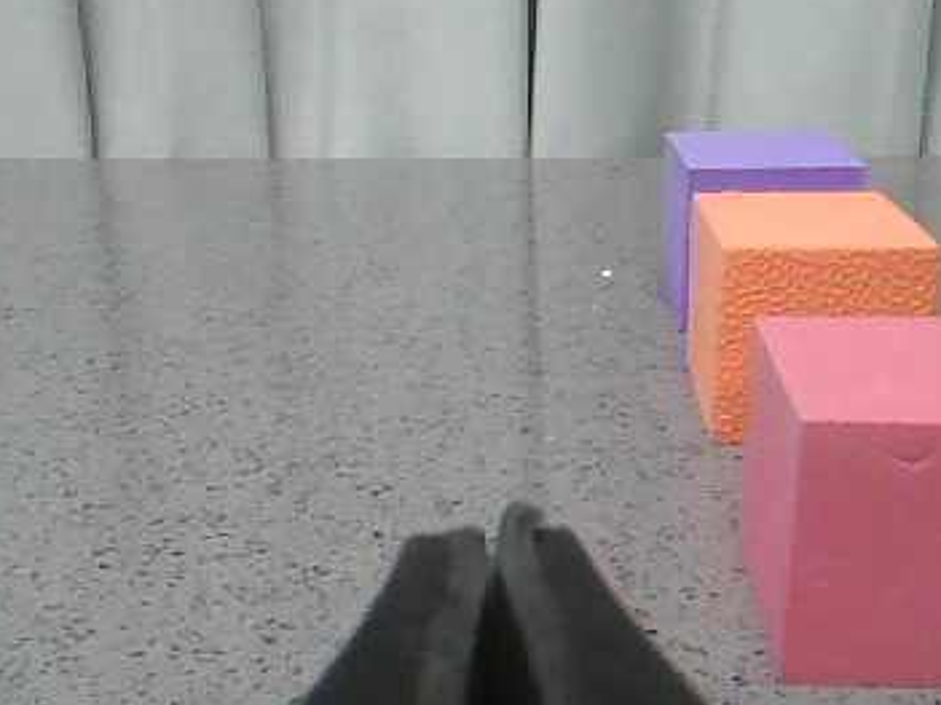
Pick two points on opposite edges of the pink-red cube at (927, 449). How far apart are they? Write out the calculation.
True size: about 8.1 cm
Endpoints: (921, 685), (931, 318)
Size in pixels = sqrt((931 - 921)^2 + (685 - 318)^2) = 367 px
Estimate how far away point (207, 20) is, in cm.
70.2
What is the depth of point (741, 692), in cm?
27.1
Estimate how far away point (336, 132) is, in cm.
72.8
